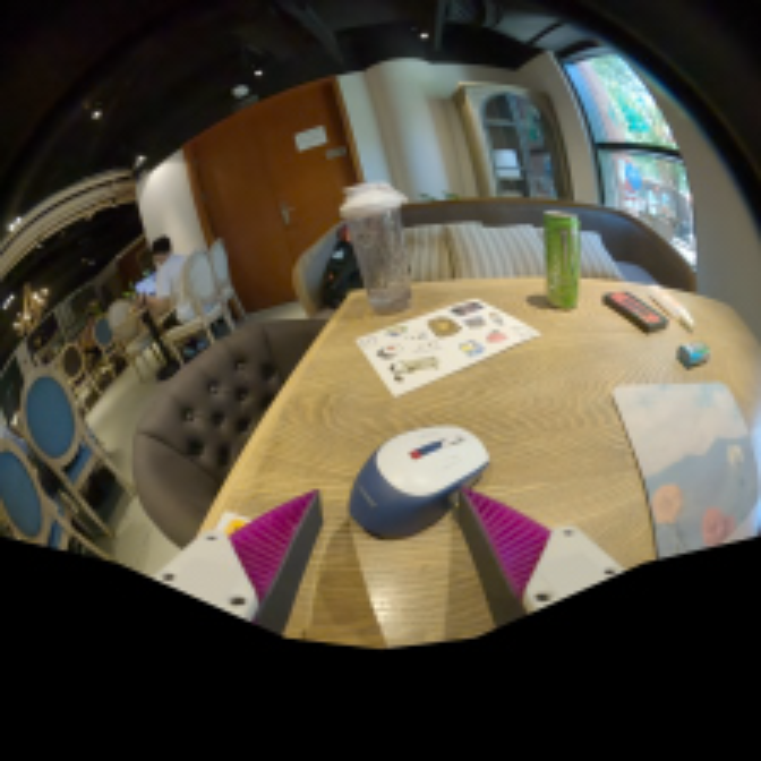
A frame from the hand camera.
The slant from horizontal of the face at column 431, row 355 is 1°.
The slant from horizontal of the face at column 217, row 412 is 78°.
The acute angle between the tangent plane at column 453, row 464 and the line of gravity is 76°.
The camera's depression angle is 35°.
